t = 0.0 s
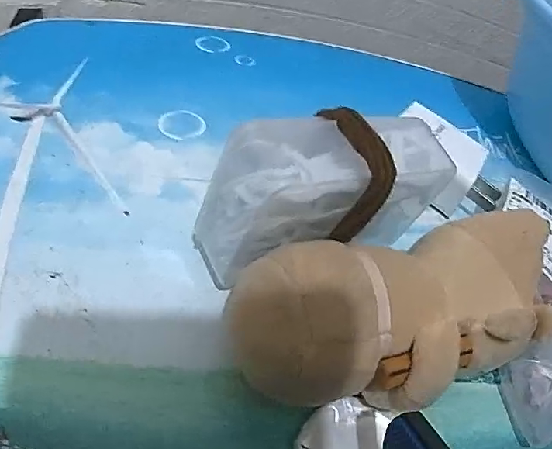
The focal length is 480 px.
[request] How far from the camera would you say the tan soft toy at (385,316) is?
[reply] approximately 11.2 centimetres
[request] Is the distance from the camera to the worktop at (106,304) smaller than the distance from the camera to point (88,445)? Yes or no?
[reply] no
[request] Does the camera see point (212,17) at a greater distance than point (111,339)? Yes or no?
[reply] yes
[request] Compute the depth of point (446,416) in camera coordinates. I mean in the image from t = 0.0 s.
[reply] approximately 14.6 centimetres
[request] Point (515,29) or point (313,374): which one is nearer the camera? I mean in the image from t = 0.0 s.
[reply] point (313,374)
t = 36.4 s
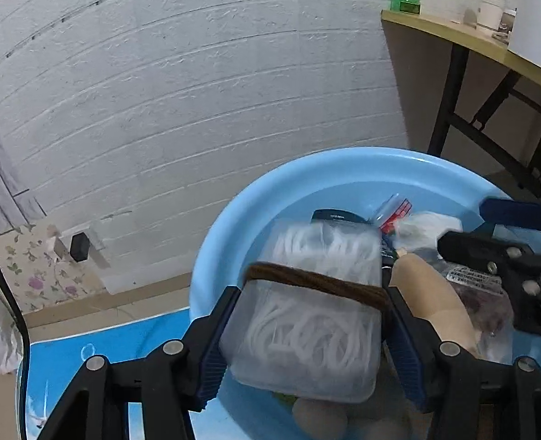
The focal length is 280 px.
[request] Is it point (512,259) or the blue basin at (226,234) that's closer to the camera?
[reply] point (512,259)
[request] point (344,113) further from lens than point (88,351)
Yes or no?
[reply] yes
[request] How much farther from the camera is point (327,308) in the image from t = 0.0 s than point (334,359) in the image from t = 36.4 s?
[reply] 2.8 centimetres
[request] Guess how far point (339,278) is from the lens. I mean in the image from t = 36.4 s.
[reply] approximately 10.5 centimetres
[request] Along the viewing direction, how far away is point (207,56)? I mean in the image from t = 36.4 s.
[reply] approximately 46.5 centimetres
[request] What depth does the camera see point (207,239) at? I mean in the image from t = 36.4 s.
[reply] approximately 18.0 centimetres
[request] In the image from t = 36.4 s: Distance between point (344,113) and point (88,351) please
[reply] approximately 67.6 centimetres
